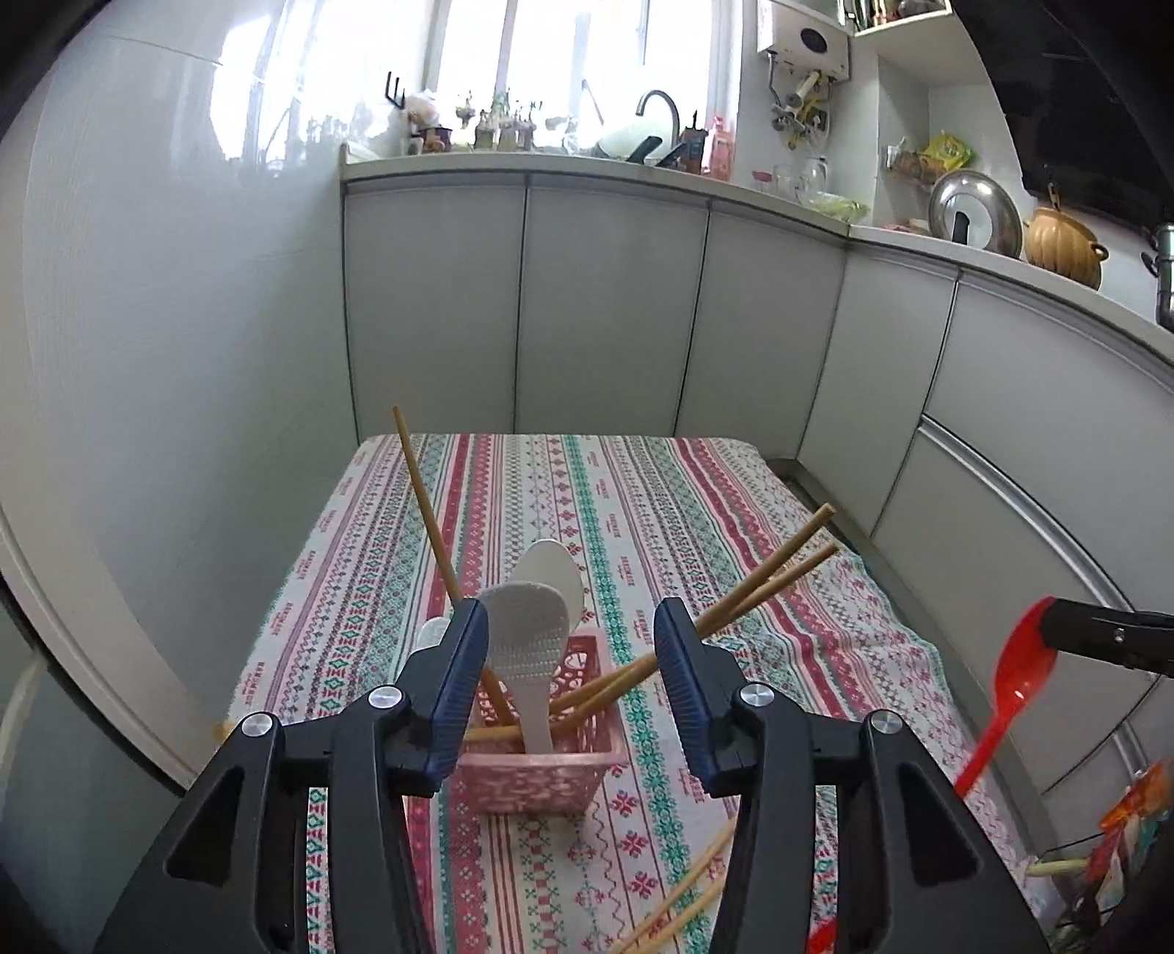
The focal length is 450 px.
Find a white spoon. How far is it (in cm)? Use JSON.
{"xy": [548, 561], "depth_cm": 19.9}
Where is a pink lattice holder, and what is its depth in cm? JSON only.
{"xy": [503, 780], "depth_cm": 18.4}
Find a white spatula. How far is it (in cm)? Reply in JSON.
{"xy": [527, 614], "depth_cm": 19.2}
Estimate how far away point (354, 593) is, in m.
0.363
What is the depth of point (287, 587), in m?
0.352
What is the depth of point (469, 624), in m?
0.109
